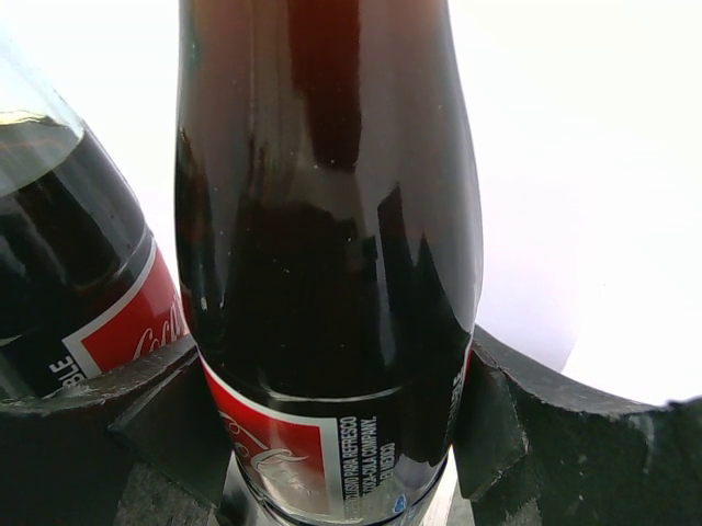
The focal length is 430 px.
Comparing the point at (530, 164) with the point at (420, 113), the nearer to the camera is the point at (420, 113).
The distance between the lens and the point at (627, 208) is thirty-nine centimetres.
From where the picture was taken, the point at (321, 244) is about seven centimetres away.
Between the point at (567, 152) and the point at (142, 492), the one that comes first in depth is the point at (142, 492).
